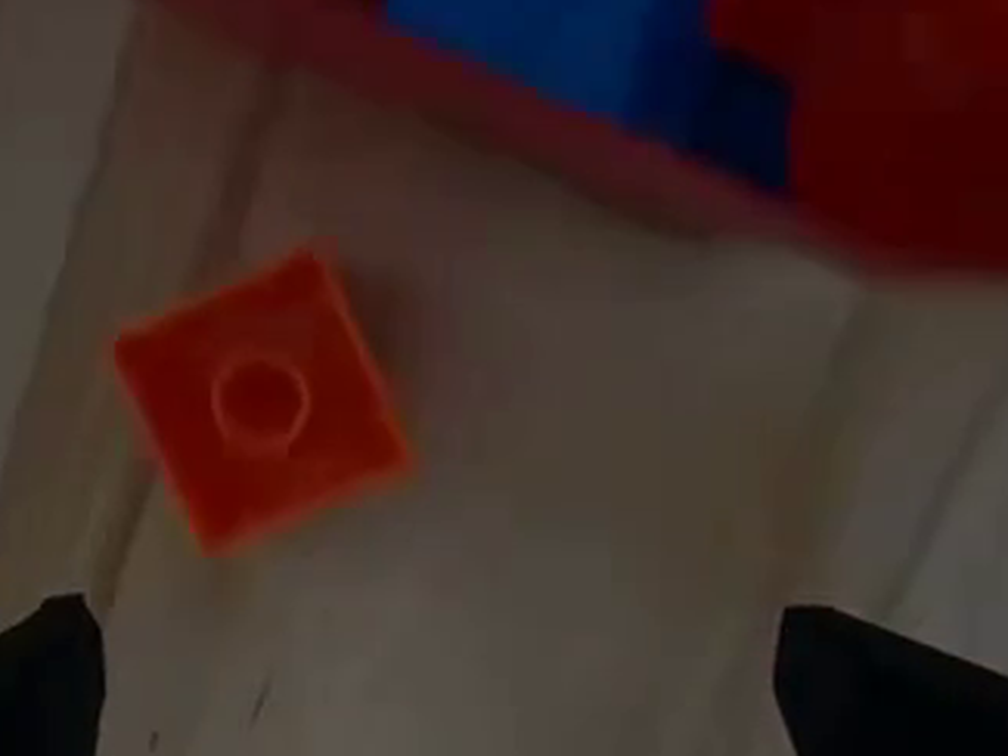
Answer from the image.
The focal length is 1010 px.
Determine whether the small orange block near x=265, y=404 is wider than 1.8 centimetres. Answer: Yes.
